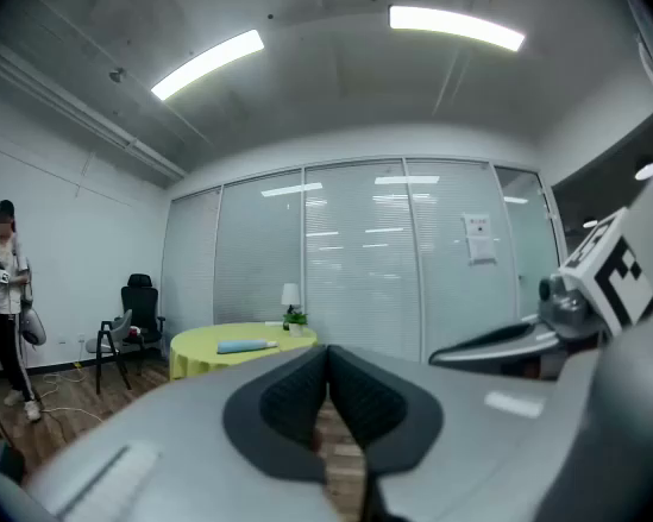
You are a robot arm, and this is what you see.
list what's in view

A gripper, a round table with a yellow-green cloth, a light blue item, a lamp, a small plant, chairs, a person, glass partitions with blinds, ceiling lights and a black-and-white marker.

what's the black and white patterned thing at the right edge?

a checkered marker, like a fiducial tag

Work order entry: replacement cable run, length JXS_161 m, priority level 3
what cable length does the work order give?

The work order gives a cable length of JXS_161 m.

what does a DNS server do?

translates domain names into IP addresses

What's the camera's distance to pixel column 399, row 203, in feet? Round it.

5

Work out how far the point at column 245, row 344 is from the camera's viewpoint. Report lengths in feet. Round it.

3

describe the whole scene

It's a wide-angle view of an indoor office-type room with white walls, a wood-look floor and glass partitions with blinds. A round table with a yellow-green cloth stands near the middle, with chairs and a person off to the left. Grey and black gripper parts fill the foreground.

